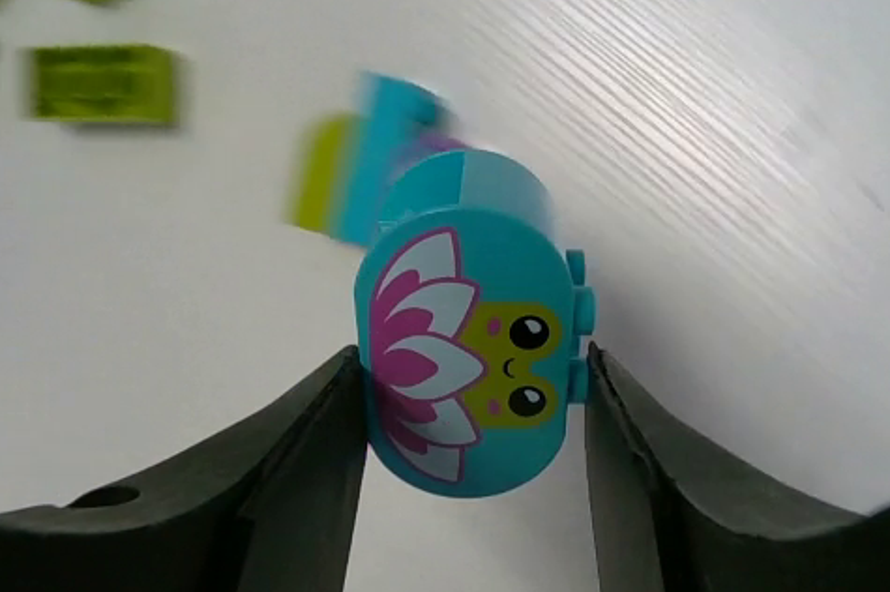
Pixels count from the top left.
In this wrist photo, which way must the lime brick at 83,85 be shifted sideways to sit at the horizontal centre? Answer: Right.
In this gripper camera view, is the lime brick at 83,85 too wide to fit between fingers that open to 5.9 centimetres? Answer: No.
